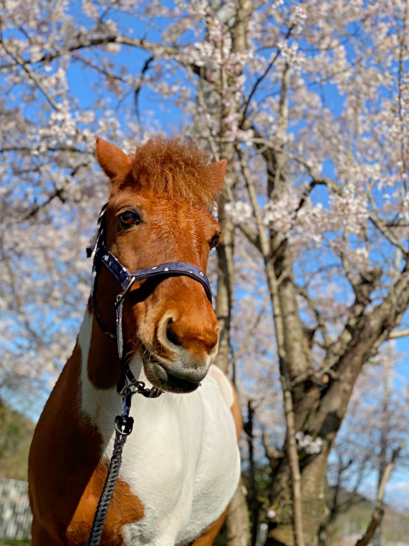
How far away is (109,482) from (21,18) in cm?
890

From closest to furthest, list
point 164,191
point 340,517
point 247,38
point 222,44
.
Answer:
point 164,191
point 222,44
point 247,38
point 340,517

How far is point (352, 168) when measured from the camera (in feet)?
22.7

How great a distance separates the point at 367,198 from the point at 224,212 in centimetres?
172

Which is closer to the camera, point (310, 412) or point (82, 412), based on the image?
point (82, 412)

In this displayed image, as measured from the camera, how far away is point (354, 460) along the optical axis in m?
24.9

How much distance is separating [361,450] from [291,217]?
67.7 feet

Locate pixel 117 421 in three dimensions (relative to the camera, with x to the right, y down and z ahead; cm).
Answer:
(-35, 61, 224)

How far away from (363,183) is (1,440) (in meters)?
19.0

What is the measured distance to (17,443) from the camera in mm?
21781

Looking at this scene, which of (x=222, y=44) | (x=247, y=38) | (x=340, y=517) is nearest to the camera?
(x=222, y=44)

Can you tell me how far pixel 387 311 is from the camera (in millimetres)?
6168

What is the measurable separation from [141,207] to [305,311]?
13.0m

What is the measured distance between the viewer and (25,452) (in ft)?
70.7

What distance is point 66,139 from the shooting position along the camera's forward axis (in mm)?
7508

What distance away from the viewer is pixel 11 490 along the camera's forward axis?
1385cm

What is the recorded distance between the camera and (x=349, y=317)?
6.99 meters

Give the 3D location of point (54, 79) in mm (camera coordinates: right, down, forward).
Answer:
(-2246, -2899, 8219)

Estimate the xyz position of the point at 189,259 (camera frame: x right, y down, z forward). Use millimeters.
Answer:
(-57, -51, 2146)

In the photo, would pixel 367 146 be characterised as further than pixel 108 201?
Yes

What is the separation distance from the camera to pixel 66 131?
7.12m

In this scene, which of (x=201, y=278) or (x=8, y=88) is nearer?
(x=201, y=278)

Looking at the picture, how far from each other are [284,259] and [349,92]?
4.57m
